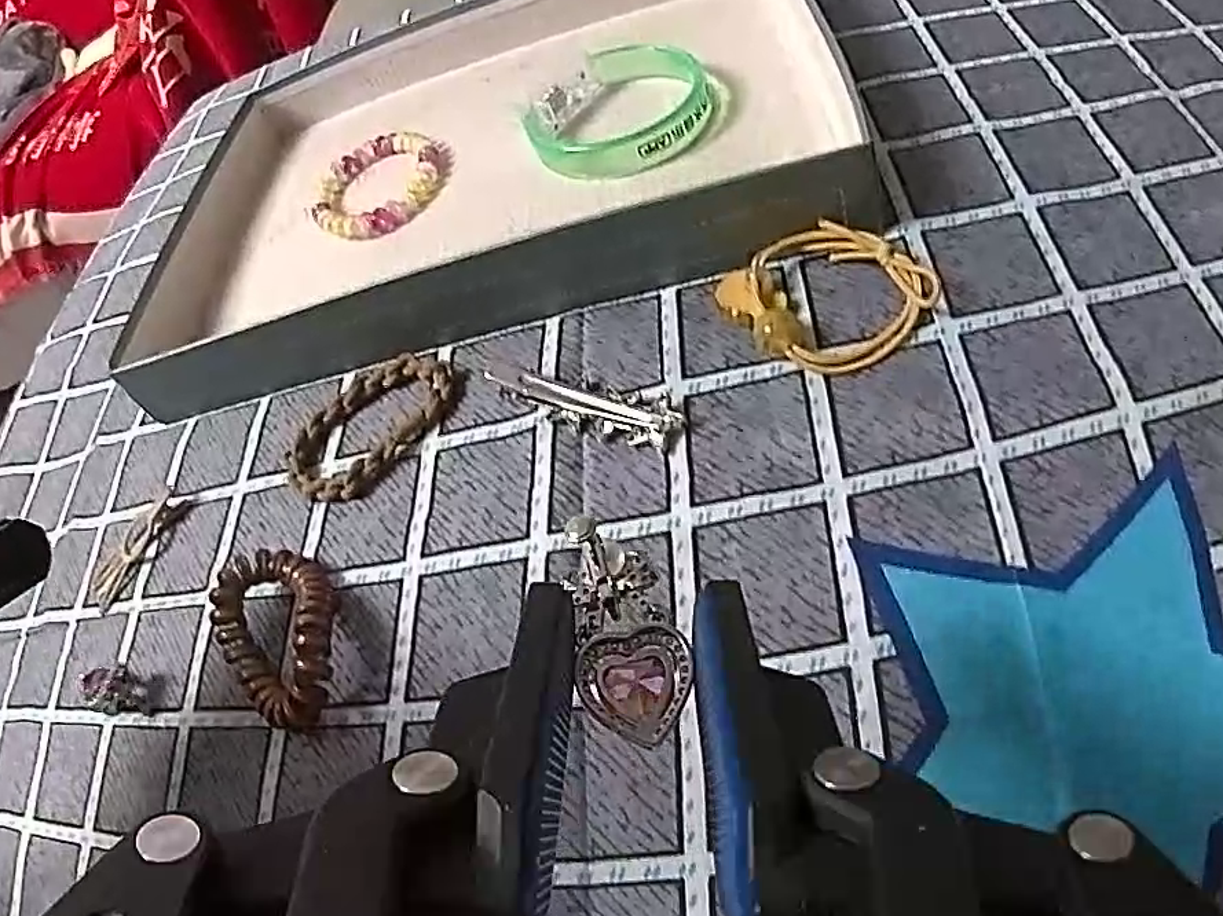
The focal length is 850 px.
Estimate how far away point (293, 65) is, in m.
0.516
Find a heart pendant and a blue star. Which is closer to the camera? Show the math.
Heart pendant: at (637, 673), depth ≈ 12.5 cm
Blue star: at (1097, 685), depth ≈ 15.3 cm
Comparison: 12.5 < 15.3
Closer to the camera: heart pendant
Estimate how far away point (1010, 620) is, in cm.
16.9
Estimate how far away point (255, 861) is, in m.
0.063
